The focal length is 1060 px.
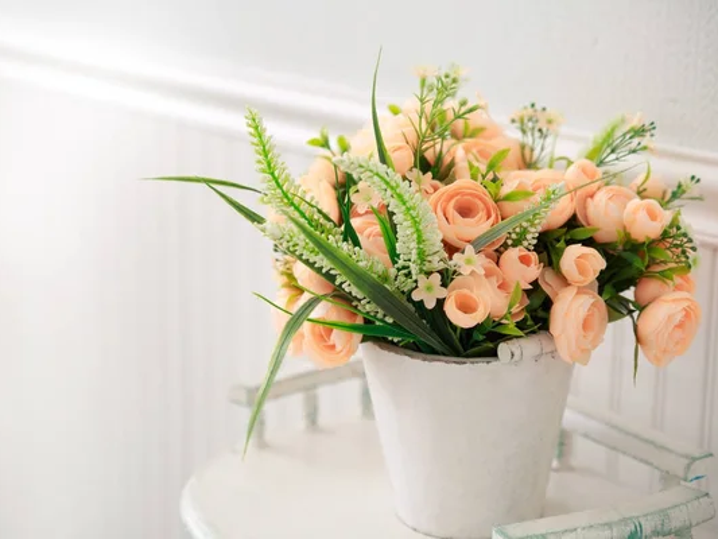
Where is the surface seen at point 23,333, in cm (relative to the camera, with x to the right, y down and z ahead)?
(-67, 13, 212)

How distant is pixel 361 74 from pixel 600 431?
61 cm

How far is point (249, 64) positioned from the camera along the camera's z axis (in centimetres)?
159

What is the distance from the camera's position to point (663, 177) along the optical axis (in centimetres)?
112

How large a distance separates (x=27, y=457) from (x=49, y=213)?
1.69ft

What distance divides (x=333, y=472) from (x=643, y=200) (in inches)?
16.4

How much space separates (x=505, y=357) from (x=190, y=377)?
102 centimetres

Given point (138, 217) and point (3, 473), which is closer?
point (138, 217)

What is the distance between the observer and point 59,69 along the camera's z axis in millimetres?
1919

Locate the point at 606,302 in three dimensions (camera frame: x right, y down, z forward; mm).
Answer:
(211, 28, 901)

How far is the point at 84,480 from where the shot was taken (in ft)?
6.65

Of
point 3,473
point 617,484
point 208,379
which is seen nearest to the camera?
point 617,484

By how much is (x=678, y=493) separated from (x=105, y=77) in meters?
1.29

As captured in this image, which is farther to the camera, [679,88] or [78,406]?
[78,406]

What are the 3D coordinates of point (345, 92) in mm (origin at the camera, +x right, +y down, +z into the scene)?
(-18, -241, 1445)

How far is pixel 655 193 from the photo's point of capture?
93 cm

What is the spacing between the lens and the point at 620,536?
2.74 feet

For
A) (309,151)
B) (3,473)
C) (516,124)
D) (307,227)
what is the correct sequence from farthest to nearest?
(3,473)
(309,151)
(516,124)
(307,227)

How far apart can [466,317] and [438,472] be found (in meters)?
0.17

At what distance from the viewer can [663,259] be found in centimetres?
86

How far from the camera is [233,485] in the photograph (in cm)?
104

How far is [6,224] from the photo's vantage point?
213cm
